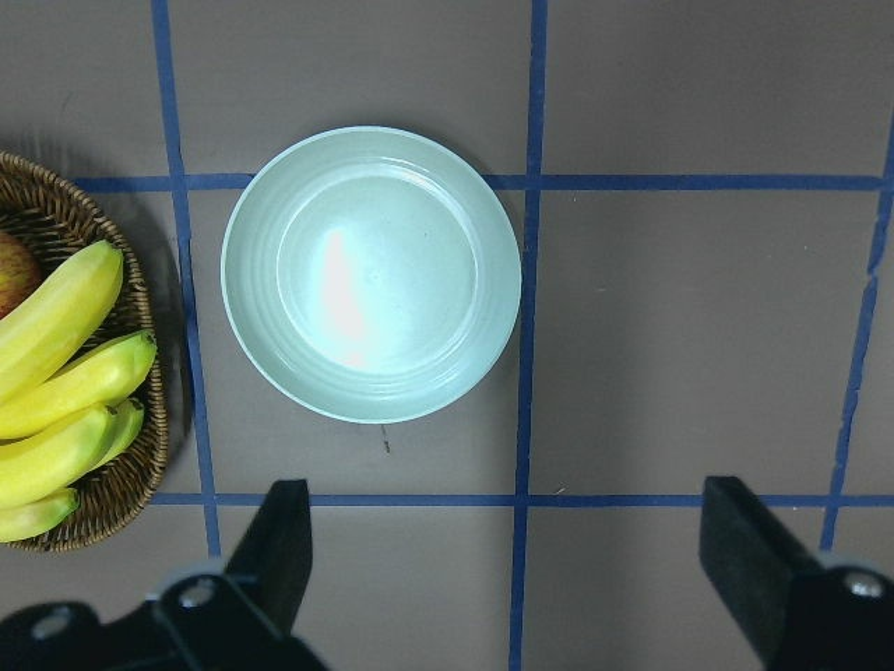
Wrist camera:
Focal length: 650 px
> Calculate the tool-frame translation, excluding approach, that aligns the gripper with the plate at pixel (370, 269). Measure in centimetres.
7.8 cm to the left and 2.2 cm up
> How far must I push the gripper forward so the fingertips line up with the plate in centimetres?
29.8 cm
